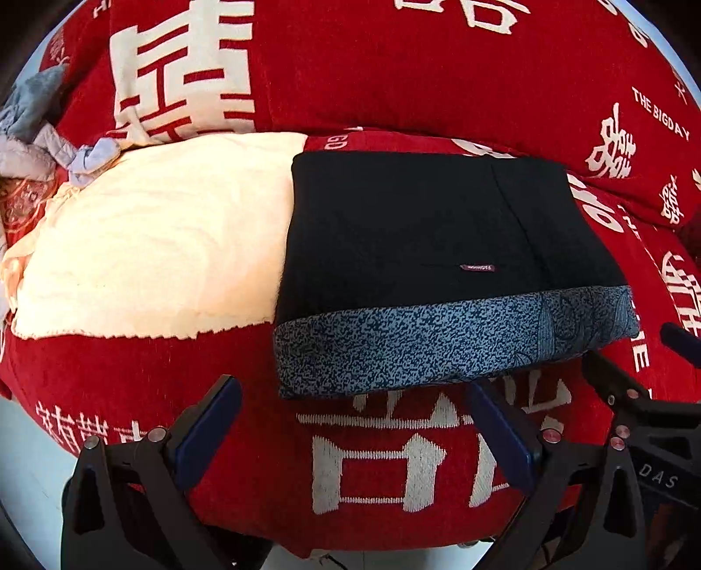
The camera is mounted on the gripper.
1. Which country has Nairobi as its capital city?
Nairobi is the capital of Kenya.
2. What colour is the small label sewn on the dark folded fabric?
The small label is a dark red or maroon colour.
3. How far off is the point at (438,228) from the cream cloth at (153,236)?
Measured in 3D, the distance from the cream cloth at (153,236) to the point at (438,228) is 28.6 cm.
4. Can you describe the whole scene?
A pale cream cloth and a folded black fabric with a blue-grey patterned band lie side by side on a red covering with large white characters. More crumpled fabric sits at the left edge. Dark gripper jaws reach in from the bottom and right of the picture.
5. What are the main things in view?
Folded fabrics, a patterned blanket, gripper jaws
